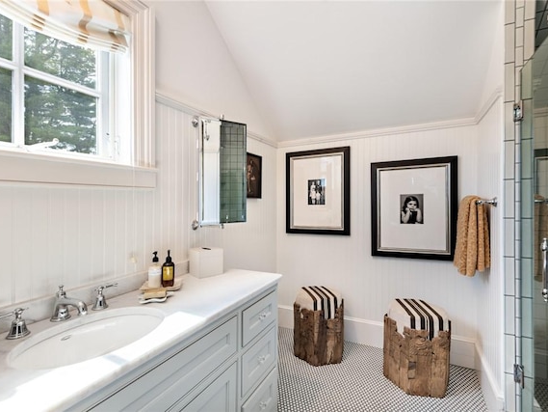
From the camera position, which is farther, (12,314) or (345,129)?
(345,129)

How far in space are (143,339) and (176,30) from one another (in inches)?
68.0

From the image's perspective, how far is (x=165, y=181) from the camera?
1641 mm

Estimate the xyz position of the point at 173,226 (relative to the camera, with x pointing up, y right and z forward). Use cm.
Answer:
(-12, -61, 170)

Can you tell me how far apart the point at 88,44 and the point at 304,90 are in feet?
4.95

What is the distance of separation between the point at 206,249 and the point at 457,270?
190cm

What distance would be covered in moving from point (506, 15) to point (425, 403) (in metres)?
2.39

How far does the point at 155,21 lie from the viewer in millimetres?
1557

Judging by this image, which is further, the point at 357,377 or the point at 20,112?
the point at 357,377

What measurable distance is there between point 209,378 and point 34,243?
0.86 m

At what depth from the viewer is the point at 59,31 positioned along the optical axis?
3.87ft

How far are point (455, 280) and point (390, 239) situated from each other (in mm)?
577

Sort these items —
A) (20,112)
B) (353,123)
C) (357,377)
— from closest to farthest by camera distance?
(20,112) → (357,377) → (353,123)

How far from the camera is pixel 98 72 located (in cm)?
141

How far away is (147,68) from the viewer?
1.48 meters

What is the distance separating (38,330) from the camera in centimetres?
99

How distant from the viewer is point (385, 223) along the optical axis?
7.93 feet

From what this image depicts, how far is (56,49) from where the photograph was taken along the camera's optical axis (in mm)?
1246

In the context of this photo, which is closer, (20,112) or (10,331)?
(10,331)

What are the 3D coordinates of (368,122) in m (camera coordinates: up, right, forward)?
(0.75, 0.84, 2.42)

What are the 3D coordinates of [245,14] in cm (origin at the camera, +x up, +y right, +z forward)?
(132, -20, 189)

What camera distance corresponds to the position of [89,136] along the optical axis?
1.37 metres

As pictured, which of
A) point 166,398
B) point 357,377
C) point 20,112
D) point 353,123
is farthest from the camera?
point 353,123
